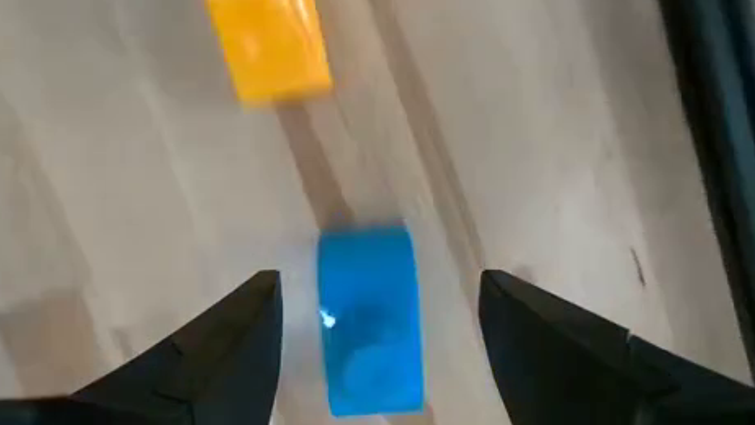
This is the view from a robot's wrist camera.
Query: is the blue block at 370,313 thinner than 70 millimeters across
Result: Yes
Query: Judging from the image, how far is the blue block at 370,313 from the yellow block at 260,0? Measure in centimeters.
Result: 9.9 centimeters
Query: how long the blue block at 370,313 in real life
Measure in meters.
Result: 0.060 meters
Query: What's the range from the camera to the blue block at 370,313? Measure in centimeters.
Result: 16.4 centimeters
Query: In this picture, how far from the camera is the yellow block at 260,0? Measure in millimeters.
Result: 155 millimeters
